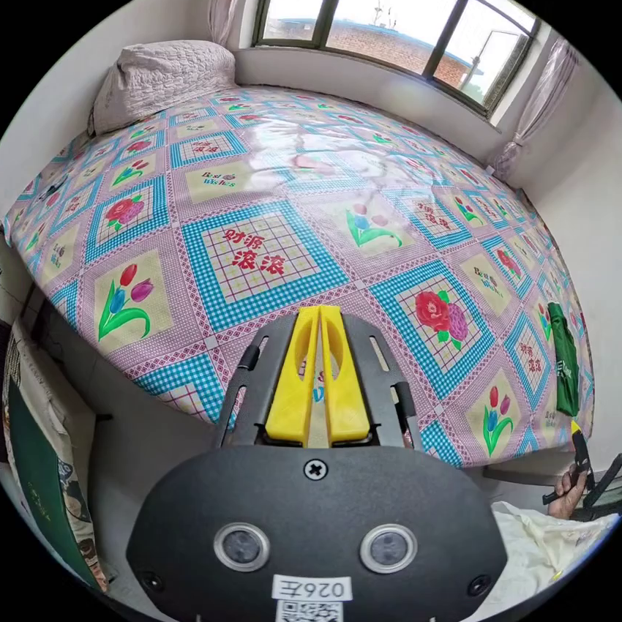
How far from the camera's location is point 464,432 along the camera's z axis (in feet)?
0.974

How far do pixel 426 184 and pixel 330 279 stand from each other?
0.661 meters

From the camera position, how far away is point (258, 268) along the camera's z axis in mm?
361

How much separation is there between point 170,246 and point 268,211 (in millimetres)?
222

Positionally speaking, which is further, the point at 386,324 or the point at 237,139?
the point at 237,139

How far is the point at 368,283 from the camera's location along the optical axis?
0.384 m

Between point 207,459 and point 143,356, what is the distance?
0.333 m

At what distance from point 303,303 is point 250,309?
0.089 meters

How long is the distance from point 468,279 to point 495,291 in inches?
4.72

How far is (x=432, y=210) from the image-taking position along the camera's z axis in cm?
55.7

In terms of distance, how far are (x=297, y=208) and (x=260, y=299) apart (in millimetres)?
245

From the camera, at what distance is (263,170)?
0.492 meters

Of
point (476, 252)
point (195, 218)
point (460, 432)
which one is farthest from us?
point (476, 252)

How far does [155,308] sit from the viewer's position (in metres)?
0.306

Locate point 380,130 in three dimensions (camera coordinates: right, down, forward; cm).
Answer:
(36.9, -100.5, 83.5)

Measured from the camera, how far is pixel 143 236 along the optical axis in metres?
0.355

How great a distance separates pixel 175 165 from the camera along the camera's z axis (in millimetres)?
472

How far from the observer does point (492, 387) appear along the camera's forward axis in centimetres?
33.5

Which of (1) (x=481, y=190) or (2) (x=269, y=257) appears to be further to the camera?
(1) (x=481, y=190)

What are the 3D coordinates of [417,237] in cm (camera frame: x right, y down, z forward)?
(27.8, -19.4, 47.5)

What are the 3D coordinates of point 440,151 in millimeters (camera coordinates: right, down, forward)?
(832, -1052, 932)

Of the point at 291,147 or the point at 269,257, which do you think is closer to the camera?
the point at 269,257

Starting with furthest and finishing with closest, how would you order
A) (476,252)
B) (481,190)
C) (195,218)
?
1. (481,190)
2. (476,252)
3. (195,218)
